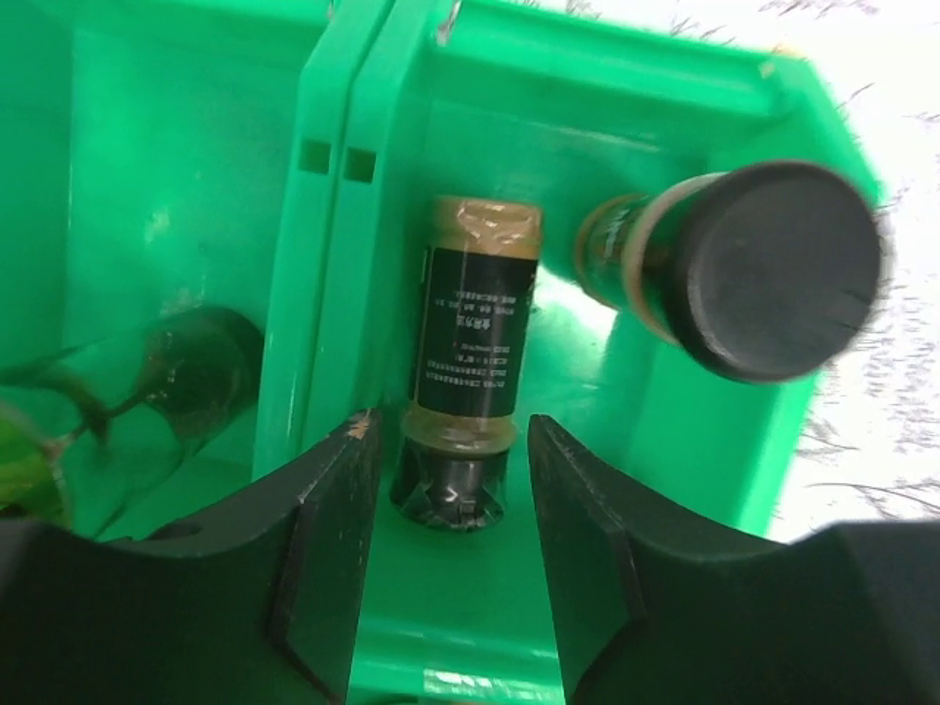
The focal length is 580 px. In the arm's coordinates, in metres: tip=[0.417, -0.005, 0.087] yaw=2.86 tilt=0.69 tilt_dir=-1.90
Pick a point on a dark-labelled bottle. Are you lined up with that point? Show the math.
Dark-labelled bottle: pixel (470, 345)
Where the gripper would land if lowered straight down: (450, 401)
Gap right in the image ≈ 0.006 m
Gap up in the image ≈ 0.017 m
Image right, in the arm's axes = (cos(yaw), sin(yaw)) = (cos(2.86), sin(2.86)) = (-0.961, 0.278)
Image up, in the arm's axes = (-sin(yaw), cos(yaw)) = (-0.278, -0.961)
Move = gap right · image right + gap up · image up = 0.006 · (-0.961, 0.278) + 0.017 · (-0.278, -0.961) = (-0.010, -0.015) m
Target = tip + move = (0.417, -0.005) + (-0.010, -0.015) = (0.407, -0.020) m
Distance to move = √((-0.010)² + (-0.015)²) = 0.018 m
Lined up (within 0.02 m)? 0.018 < 0.02, so yes
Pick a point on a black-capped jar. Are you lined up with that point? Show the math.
Black-capped jar: pixel (764, 265)
Where the gripper would land if lowered straight down: (450, 401)
Gap right in the image ≈ 0.054 m
Gap up in the image ≈ 0.043 m
Image right, in the arm's axes = (cos(yaw), sin(yaw)) = (cos(2.86), sin(2.86)) = (-0.961, 0.278)
Image up, in the arm's axes = (-sin(yaw), cos(yaw)) = (-0.278, -0.961)
Move = gap right · image right + gap up · image up = 0.054 · (-0.961, 0.278) + 0.043 · (-0.278, -0.961) = (-0.064, -0.026) m
Target = tip + move = (0.417, -0.005) + (-0.064, -0.026) = (0.353, -0.031) m
Distance to move = √((-0.064)² + (-0.026)²) = 0.069 m
Lined up (within 0.02 m)? 0.069 ≥ 0.02, so no
